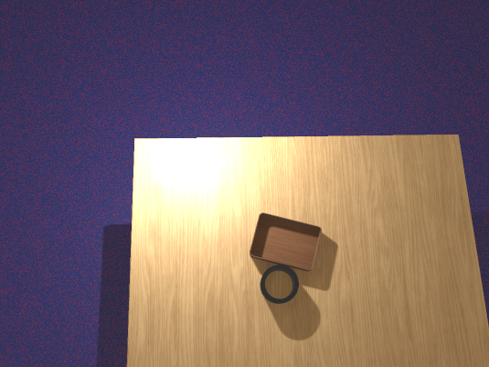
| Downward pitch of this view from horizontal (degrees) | 73 |
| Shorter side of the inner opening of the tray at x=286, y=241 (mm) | 118 |
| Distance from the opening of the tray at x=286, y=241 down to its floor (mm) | 31 |
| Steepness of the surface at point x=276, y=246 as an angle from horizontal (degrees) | 0 |
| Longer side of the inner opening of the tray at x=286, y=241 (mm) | 172 |
